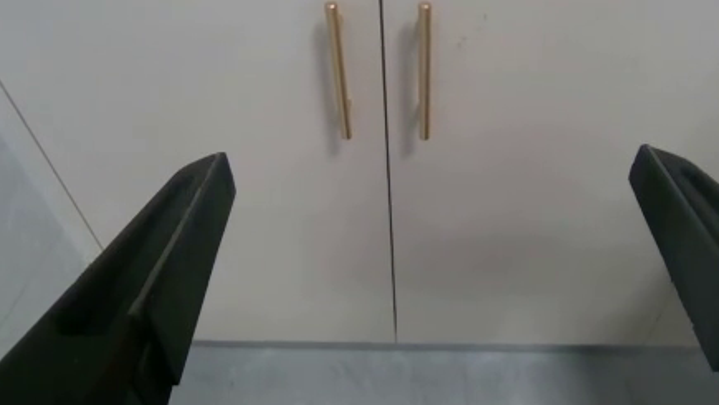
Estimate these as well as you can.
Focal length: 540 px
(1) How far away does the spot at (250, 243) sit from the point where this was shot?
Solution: 74.4 centimeters
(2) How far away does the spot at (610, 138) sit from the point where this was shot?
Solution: 57.4 centimeters
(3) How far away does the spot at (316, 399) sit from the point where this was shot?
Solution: 99.4 centimeters
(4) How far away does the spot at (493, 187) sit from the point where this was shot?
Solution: 64.0 centimeters
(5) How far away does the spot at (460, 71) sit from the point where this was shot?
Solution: 52.5 centimeters
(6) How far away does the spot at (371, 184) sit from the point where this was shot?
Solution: 64.7 centimeters
